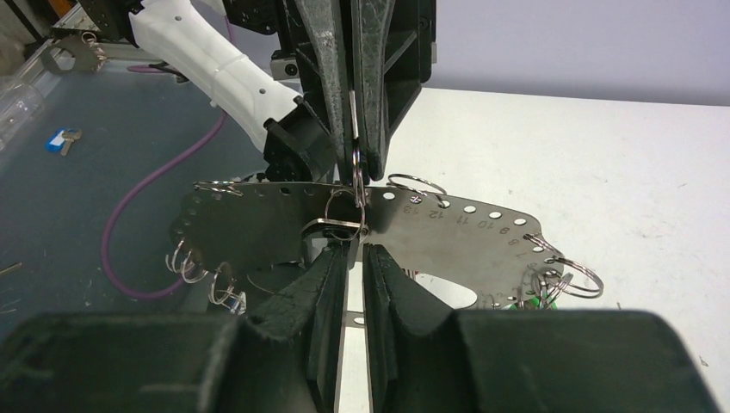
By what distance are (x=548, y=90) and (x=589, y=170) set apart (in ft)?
0.652

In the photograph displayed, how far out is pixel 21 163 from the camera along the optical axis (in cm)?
53.4

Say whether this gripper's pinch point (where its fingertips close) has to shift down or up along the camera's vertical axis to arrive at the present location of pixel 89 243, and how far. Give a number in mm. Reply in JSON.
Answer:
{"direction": "down", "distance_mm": 29}

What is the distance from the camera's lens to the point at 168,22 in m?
0.389

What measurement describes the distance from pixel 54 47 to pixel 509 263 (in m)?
0.892

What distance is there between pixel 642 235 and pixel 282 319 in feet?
1.916

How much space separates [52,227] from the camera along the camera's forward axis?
1.559ft

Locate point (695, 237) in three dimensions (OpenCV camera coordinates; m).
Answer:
(0.456, 0.043, 0.506)

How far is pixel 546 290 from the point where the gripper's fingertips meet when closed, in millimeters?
83

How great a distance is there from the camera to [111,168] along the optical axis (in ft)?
1.754

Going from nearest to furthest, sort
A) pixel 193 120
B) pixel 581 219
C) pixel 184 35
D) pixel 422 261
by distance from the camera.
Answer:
1. pixel 422 261
2. pixel 184 35
3. pixel 581 219
4. pixel 193 120

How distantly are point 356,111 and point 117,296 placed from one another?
1.436 ft

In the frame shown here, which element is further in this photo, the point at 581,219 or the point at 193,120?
the point at 193,120

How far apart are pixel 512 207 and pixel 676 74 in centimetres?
42.9

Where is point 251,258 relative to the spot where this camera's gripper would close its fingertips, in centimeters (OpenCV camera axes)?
(-4.5, 0.5, 1.3)

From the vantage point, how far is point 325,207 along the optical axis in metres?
0.138

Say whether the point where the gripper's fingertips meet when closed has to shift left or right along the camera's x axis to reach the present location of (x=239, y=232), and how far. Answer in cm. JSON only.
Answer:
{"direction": "left", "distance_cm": 4.7}

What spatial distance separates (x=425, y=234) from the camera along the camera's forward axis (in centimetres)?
14.5

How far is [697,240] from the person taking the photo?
19.76 inches

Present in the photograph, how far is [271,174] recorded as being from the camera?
42.7 cm

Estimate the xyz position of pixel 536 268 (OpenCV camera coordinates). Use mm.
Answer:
(72, 26, 153)

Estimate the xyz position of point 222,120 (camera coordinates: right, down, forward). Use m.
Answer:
(-0.223, -0.136, 0.595)

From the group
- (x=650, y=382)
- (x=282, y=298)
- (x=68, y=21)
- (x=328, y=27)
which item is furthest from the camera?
(x=68, y=21)

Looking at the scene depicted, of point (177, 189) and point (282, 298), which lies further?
point (177, 189)

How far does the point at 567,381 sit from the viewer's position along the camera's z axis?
0.030 m

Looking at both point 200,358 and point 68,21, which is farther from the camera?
point 68,21

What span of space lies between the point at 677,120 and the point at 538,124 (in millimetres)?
256
